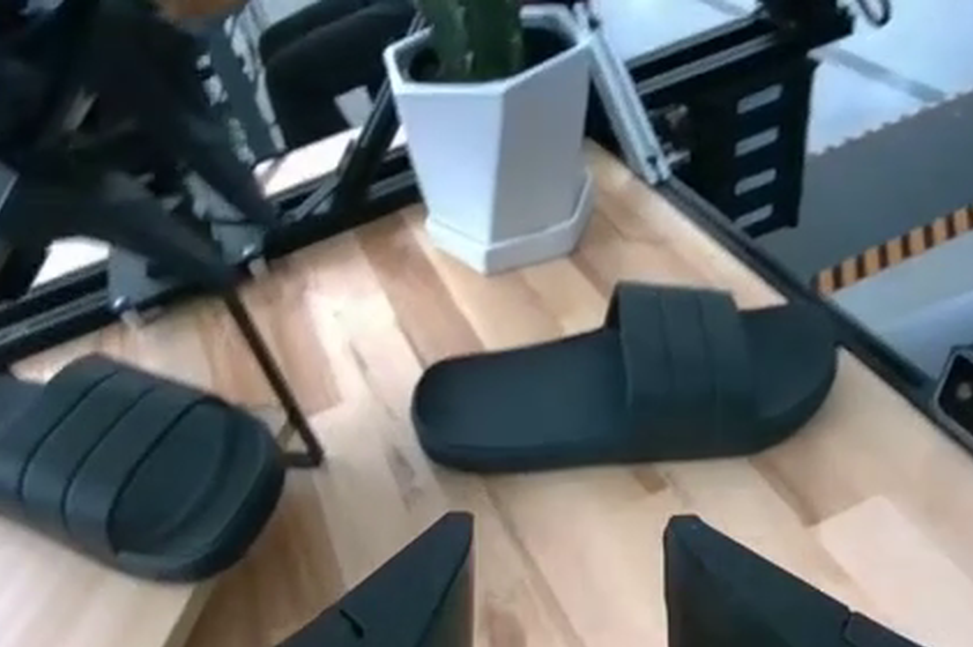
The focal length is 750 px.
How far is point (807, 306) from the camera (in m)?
0.45
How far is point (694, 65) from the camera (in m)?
0.70
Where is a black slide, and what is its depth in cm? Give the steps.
Location: (699, 380)
Opposite edges: (416, 388), (836, 358)
Apparent size = sqrt((836 - 416)^2 + (388 - 358)^2) = 421 px
Actual size: about 23.8 cm
Depth = focal length * actual size / apparent size = 750 * 23.8 / 421 = 42.4 cm
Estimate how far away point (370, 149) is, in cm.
62.9
